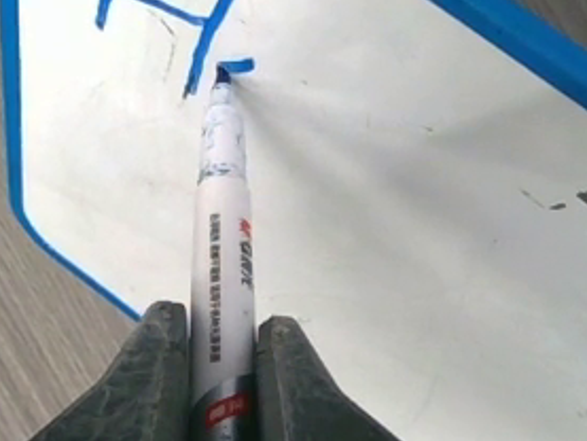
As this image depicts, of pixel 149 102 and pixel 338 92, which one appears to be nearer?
pixel 338 92

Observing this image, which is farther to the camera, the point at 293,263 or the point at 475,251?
the point at 293,263

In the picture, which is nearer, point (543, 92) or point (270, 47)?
point (543, 92)

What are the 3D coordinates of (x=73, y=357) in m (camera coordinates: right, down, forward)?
(-0.085, 0.053, 0.348)

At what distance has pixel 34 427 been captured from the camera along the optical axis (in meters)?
0.353

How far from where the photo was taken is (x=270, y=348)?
12.6 centimetres

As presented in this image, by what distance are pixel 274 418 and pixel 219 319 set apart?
3.8cm

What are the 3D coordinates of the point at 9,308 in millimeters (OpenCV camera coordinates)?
(-110, 34, 349)

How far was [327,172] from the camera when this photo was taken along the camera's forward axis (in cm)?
19.3

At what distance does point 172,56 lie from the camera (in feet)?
0.637

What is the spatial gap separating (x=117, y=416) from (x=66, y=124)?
15.8 centimetres

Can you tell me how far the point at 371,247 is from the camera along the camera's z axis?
204mm

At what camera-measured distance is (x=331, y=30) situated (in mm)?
161

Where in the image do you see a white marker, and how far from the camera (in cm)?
(223,202), 15.6 cm

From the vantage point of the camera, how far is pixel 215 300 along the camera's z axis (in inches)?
5.56

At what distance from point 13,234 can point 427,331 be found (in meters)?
0.191

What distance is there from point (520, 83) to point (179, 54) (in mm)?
77

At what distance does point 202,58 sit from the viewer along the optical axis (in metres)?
0.188
